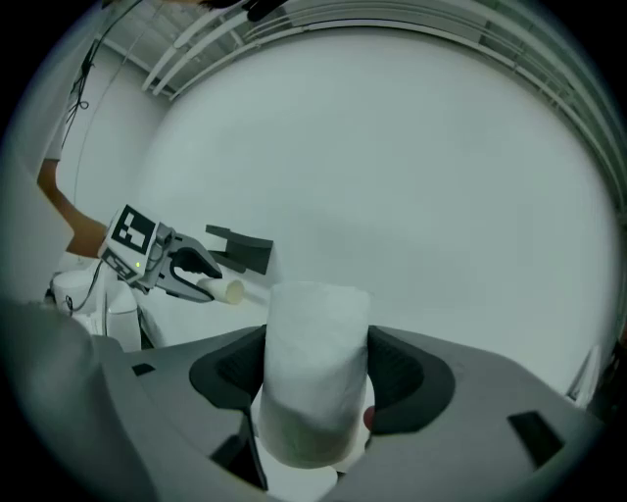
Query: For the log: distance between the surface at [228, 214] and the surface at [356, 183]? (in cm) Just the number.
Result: 39.6
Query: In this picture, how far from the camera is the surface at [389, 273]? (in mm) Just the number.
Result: 305
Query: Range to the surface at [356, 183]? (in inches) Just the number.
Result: 13.0
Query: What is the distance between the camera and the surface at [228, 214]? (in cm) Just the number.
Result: 43.6
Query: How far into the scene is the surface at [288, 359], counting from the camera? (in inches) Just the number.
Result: 2.5
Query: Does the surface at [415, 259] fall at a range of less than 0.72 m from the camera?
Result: Yes.
